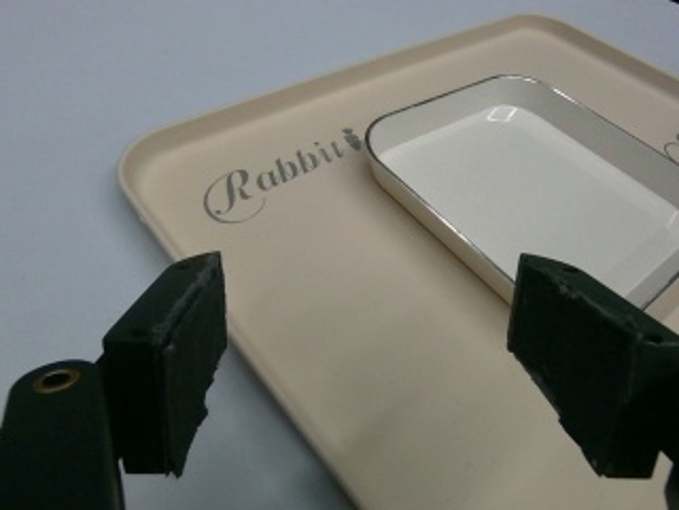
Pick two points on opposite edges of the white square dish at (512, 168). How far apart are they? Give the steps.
Physical size ≈ 15.7 cm
Opposite edges: (446, 93), (661, 292)
Size in pixels = √((661 - 446)² + (292 - 93)²) = 293 px
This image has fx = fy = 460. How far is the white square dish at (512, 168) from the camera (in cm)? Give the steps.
Depth = focal length × physical size / size in pixels = 460 × 15.7 / 293 = 24.6 cm
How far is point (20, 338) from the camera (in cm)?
17.0
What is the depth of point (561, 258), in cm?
22.3
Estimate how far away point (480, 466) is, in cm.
15.6
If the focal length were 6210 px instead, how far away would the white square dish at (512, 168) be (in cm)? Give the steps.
Depth = focal length × physical size / size in pixels = 6210 × 15.7 / 293 = 332.8 cm
